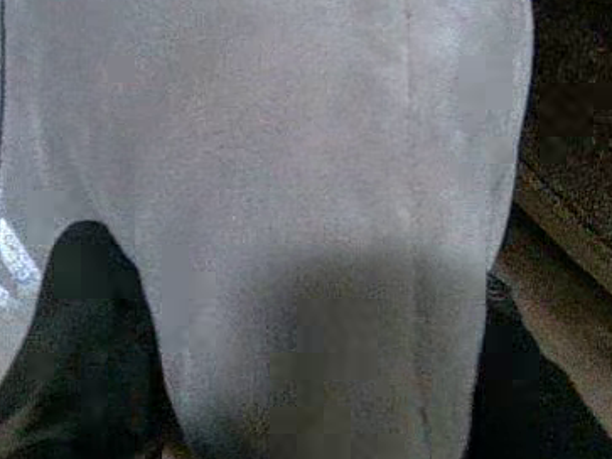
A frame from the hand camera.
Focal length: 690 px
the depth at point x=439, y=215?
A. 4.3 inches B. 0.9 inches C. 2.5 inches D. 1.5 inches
C
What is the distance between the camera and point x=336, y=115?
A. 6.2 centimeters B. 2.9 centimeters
A
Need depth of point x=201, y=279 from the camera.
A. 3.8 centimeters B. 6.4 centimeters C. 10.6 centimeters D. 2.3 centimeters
B
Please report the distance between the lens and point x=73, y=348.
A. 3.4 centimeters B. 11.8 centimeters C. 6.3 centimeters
C
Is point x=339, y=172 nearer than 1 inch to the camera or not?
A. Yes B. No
B
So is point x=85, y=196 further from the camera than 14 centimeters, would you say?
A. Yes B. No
B
